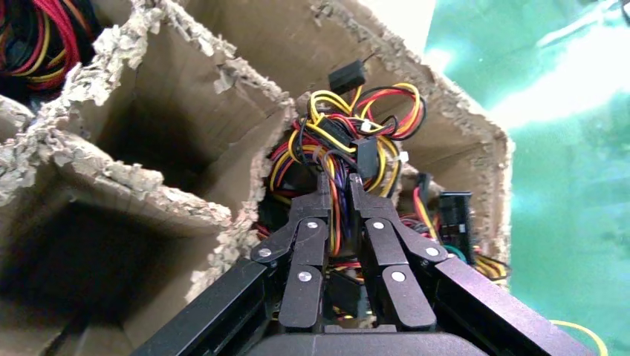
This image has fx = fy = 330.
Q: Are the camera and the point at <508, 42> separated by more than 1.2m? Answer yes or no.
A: yes
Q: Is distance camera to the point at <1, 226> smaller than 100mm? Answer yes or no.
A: no
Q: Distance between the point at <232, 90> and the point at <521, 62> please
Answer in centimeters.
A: 293.0
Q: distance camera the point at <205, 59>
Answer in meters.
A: 0.189
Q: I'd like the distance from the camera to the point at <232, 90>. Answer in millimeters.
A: 208
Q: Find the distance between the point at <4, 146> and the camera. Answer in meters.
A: 0.120
